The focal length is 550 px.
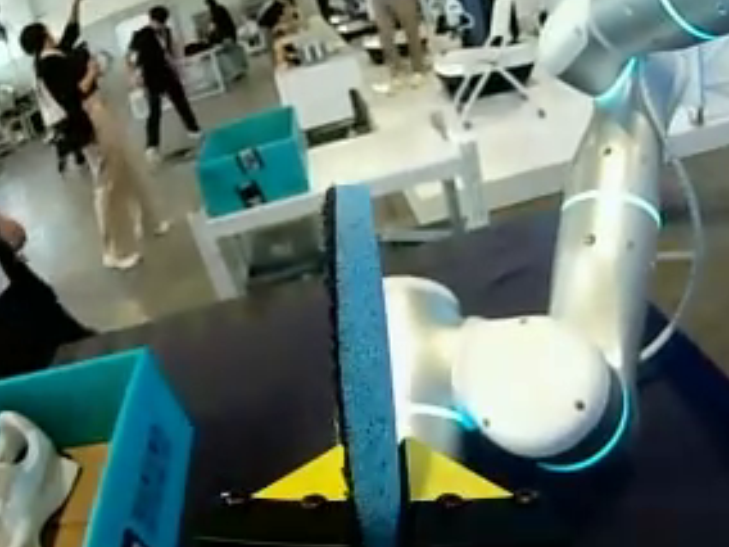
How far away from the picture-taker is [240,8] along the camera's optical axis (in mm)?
6958

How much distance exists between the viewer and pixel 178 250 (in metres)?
3.40

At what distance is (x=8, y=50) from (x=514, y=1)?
26.419 feet

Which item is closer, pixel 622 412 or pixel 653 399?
pixel 622 412

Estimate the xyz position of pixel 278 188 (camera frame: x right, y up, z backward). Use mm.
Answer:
(-230, 224, -1425)

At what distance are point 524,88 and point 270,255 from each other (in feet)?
9.19

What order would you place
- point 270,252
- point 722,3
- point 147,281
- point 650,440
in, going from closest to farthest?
point 722,3, point 650,440, point 270,252, point 147,281

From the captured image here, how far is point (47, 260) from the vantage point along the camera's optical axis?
150.44 inches

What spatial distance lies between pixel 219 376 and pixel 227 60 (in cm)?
699.0

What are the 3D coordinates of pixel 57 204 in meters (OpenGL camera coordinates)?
(-3.263, 0.678, -5.080)

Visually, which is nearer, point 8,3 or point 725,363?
point 725,363

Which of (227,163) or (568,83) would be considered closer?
(568,83)

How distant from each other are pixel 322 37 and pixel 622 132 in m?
4.02

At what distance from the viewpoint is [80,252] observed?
3779mm

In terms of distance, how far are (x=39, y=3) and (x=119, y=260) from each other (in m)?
6.34

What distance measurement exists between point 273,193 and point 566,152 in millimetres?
1829

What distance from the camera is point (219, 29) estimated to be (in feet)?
22.16

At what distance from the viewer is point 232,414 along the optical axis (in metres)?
0.69

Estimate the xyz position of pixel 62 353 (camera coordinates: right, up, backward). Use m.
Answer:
(-0.580, -0.162, -0.926)

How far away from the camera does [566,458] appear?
14.28 inches

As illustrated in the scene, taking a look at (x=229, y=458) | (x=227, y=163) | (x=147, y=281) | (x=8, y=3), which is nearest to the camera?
(x=229, y=458)

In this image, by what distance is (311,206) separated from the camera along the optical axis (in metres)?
1.44

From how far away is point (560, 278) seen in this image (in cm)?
45.0
